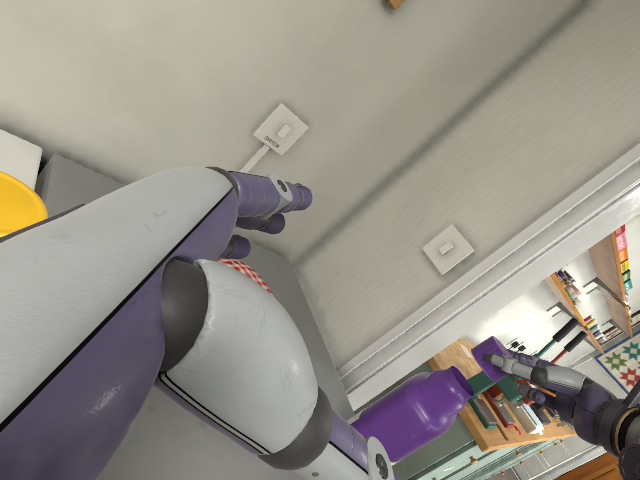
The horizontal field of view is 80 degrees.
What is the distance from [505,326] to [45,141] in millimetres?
2332

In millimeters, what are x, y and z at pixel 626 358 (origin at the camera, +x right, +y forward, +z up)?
(2935, 3633, -1135)

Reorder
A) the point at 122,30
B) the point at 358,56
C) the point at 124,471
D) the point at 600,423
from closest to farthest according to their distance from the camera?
the point at 124,471
the point at 600,423
the point at 122,30
the point at 358,56

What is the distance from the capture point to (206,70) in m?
0.654

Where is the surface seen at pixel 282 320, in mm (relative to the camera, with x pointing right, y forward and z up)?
(-9, 92, -20)

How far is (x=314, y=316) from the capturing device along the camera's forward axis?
1.005 meters

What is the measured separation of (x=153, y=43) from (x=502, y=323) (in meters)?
2.201

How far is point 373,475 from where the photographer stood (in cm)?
11.8

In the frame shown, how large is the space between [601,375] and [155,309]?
4.779 metres

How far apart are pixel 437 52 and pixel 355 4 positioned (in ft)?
0.732

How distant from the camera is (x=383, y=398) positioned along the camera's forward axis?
60.5cm

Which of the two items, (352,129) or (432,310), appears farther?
(352,129)

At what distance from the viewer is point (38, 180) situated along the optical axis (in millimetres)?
645

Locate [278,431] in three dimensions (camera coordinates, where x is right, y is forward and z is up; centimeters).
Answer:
(-1.0, 9.3, -4.7)

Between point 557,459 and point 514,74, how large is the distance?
13.865 feet

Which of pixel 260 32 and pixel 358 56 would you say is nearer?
pixel 260 32

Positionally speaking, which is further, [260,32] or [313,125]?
[313,125]

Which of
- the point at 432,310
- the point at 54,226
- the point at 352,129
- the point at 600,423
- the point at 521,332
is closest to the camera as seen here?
the point at 54,226

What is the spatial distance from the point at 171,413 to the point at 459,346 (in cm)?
168.6

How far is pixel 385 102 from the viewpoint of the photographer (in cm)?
83.2

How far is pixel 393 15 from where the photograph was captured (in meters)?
0.704

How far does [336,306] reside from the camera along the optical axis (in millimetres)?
972

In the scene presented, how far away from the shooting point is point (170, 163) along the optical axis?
29.53 inches
